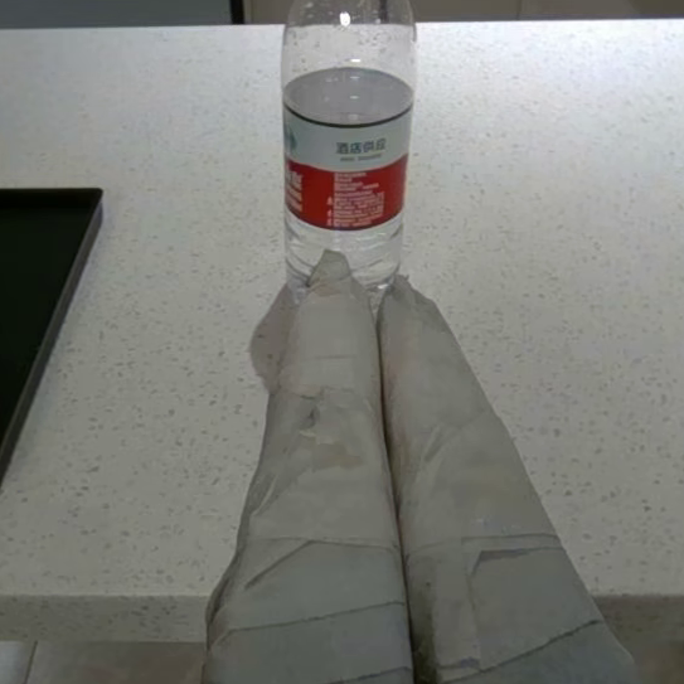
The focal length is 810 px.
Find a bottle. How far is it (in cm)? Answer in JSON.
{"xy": [353, 32], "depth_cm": 34.5}
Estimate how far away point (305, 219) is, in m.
0.401
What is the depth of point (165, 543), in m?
0.340
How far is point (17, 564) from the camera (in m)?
0.333
